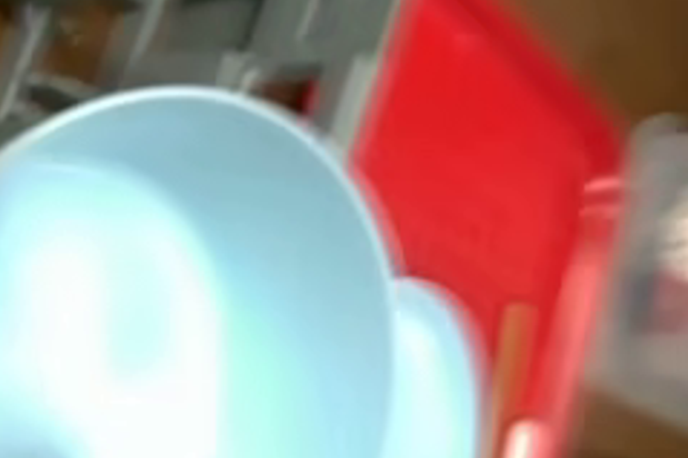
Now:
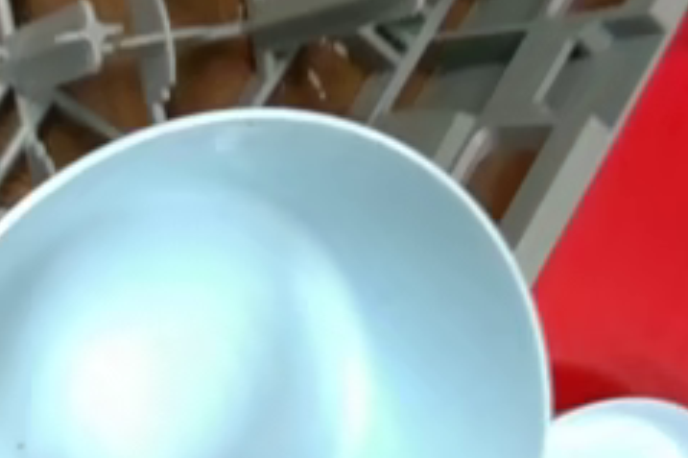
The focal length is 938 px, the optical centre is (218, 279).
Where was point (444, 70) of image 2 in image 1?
[187, 3]
